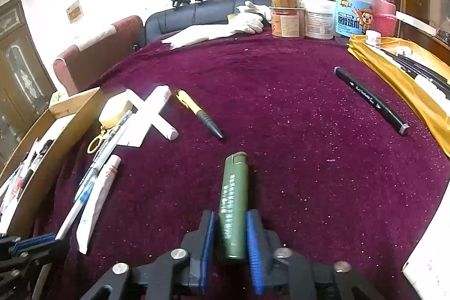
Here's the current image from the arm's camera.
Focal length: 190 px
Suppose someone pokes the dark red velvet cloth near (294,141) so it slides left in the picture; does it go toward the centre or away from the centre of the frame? toward the centre
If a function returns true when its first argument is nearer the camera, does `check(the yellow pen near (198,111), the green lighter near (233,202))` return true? no
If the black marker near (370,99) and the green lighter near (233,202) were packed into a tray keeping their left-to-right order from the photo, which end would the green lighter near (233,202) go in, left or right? left
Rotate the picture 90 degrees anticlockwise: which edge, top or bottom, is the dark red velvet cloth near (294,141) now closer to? top
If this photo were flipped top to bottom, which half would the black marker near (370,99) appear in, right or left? right
